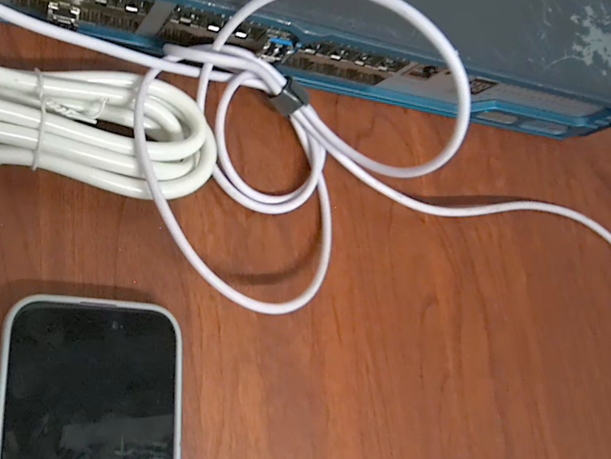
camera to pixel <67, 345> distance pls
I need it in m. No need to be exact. 0.21 m or so.
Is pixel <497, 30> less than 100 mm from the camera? No.
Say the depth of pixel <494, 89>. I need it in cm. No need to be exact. Roughly 34 cm from the viewpoint.
